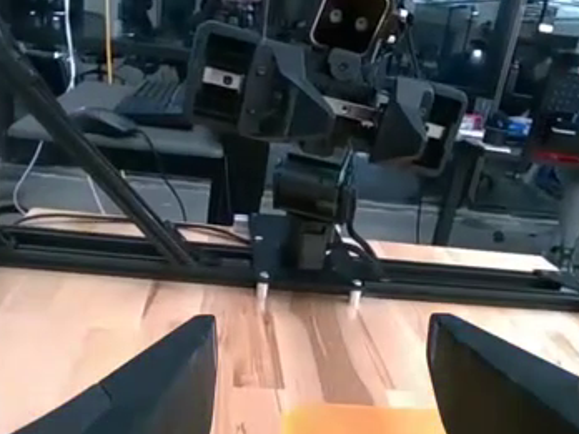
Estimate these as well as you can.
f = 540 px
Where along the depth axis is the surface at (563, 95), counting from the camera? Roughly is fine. 218 centimetres
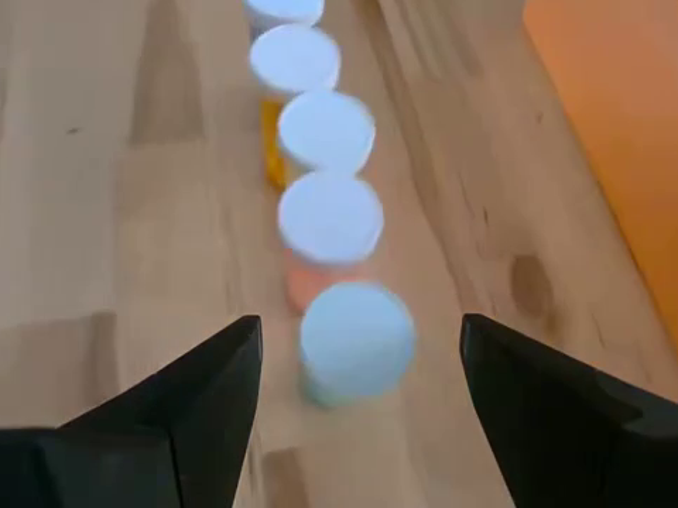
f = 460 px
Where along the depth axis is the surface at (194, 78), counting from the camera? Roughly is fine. 20 centimetres
